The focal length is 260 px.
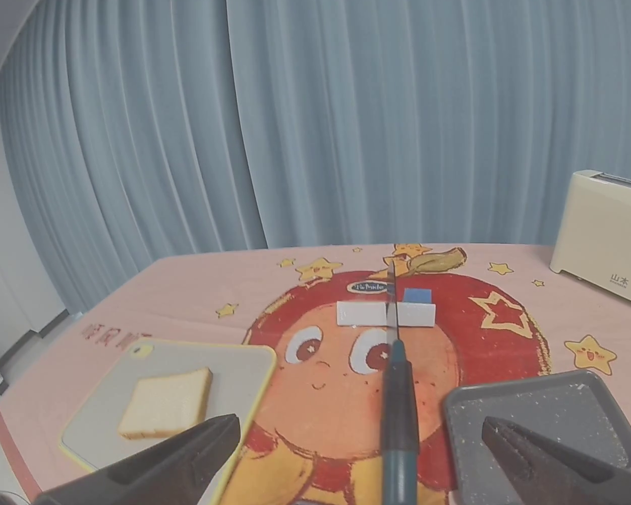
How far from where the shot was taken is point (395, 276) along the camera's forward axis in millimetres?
378

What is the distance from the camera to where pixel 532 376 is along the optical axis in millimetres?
170

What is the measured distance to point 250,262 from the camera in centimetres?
54.4

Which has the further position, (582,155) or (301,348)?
(582,155)

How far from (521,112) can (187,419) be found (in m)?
1.094

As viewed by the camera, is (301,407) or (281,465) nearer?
(281,465)

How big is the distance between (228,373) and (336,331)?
131 millimetres

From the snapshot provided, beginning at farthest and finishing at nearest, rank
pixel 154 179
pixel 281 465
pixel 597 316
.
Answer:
1. pixel 154 179
2. pixel 597 316
3. pixel 281 465

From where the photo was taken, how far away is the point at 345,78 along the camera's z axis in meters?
0.809

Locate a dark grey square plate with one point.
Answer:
[538, 426]

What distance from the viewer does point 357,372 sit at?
23.4cm

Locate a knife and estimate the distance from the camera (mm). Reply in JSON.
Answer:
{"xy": [400, 419], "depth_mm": 134}

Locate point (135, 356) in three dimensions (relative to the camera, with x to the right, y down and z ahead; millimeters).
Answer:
(-261, 136, 323)

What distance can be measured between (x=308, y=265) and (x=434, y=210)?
2.073 feet

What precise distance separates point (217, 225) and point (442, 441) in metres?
1.236

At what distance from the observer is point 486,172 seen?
77.5 centimetres

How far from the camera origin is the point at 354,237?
1.056 meters

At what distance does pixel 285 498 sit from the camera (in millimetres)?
138

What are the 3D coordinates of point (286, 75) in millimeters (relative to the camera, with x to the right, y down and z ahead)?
(-121, -627, 861)
